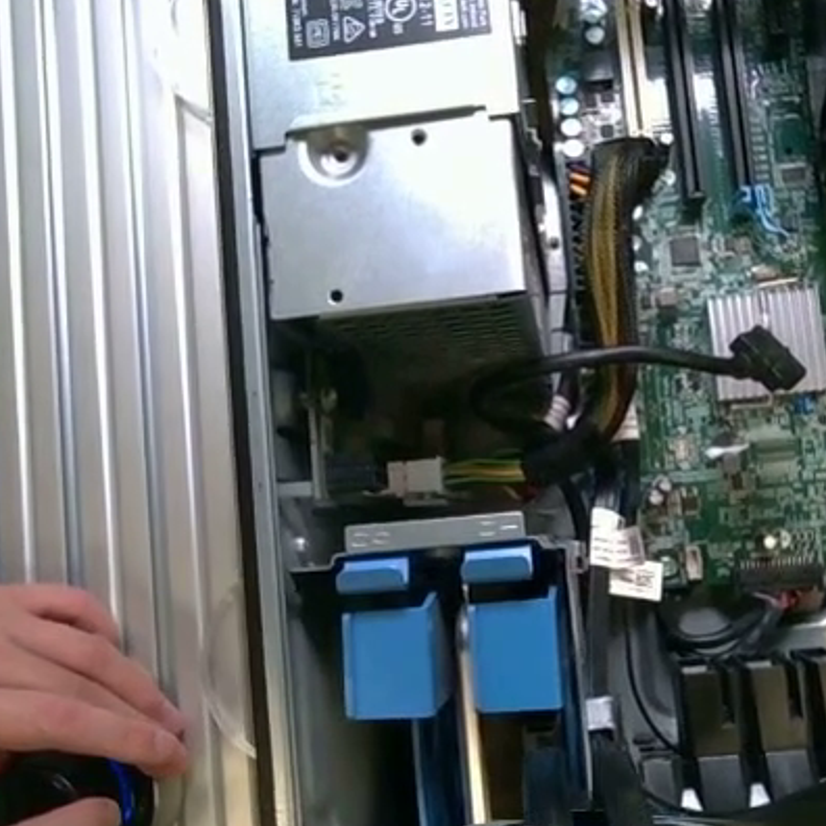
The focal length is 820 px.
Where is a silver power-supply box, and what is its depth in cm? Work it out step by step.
Location: (382, 59)
Edges: (259, 176), (525, 153)
Size in pixels = √((525 − 259)² + (176 − 153)²) = 267 px
Real size ≈ 6.5 cm
Distance = focal length × real size ÷ size in pixels = 820 × 6.5 ÷ 267 = 20.0 cm
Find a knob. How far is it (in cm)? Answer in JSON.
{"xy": [44, 781], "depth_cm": 31.5}
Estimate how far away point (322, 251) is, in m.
0.20
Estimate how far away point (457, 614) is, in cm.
21.0
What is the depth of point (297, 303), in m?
0.20
